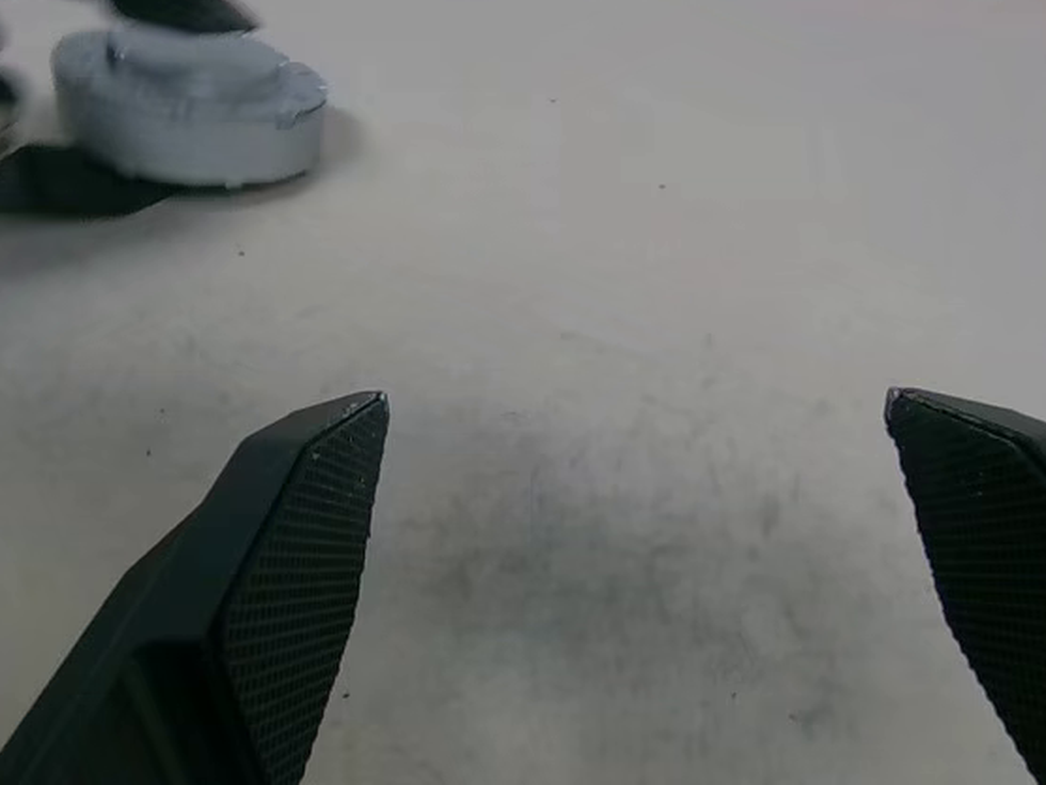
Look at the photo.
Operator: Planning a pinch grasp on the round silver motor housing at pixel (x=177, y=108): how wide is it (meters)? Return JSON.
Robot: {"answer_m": 0.049}
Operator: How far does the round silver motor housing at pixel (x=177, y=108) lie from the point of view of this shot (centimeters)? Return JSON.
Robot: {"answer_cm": 23.8}
